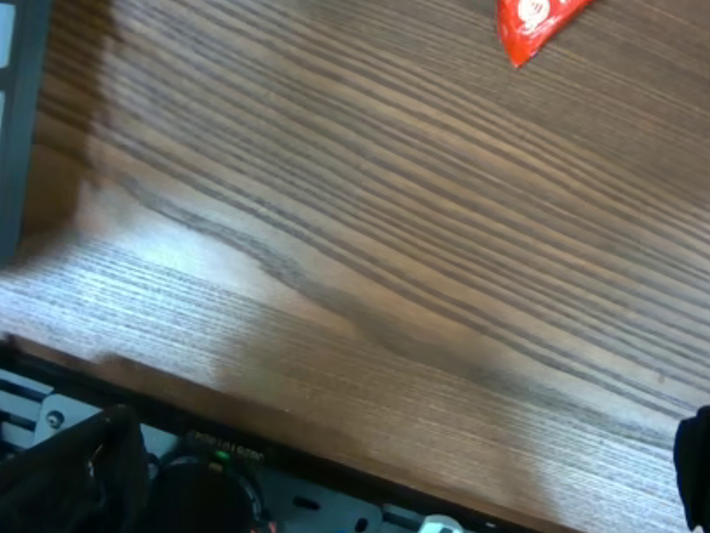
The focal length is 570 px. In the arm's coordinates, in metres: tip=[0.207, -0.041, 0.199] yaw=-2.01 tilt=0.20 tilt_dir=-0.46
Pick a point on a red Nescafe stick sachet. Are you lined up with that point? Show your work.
Red Nescafe stick sachet: at (535, 9)
Spot straight below the gripper: (416, 197)
Error right in the image ≈ 0.056 m
Error up in the image ≈ 0.094 m
Image right, in the arm's axes = (cos(yaw), sin(yaw)) = (cos(-2.01), sin(-2.01)) = (-0.425, -0.905)
Image up, in the arm's axes = (-sin(yaw), cos(yaw)) = (0.905, -0.425)
Move = error right × image right + error up × image up = 0.056 × (-0.425, -0.905) + 0.094 × (0.905, -0.425) = (0.061, -0.091) m
New position = tip + move = (0.207, -0.041) + (0.061, -0.091) = (0.268, -0.132) m
Distance to move = √(0.061² + (-0.091)²) = 0.110 m
Lined up (within 0.02 m)? 0.110 ≥ 0.02, so no
